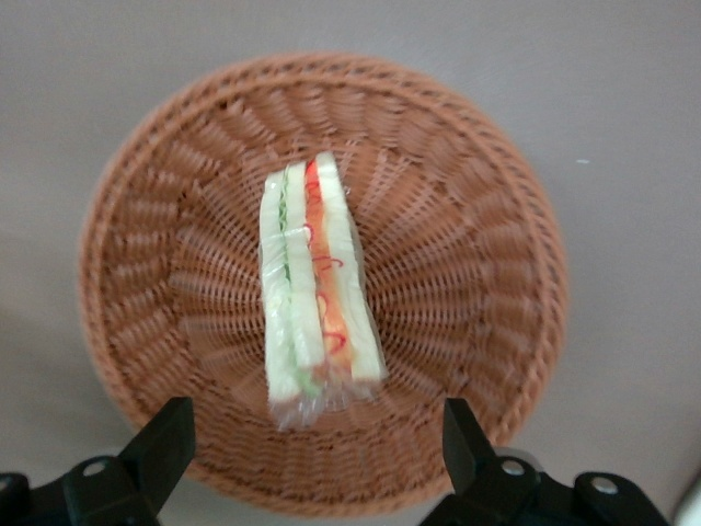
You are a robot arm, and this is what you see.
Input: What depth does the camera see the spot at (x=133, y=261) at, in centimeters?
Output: It's about 27.3 cm away.
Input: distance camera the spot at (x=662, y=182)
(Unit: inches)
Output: I'd estimate 10.8 in.
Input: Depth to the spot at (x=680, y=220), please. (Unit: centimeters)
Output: Its depth is about 27.9 cm.
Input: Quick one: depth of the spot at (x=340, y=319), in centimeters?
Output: That's 19.1 cm.
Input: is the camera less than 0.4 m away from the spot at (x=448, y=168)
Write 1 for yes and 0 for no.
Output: 1
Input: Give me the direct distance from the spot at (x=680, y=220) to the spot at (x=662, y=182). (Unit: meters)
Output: My estimate is 0.030 m.
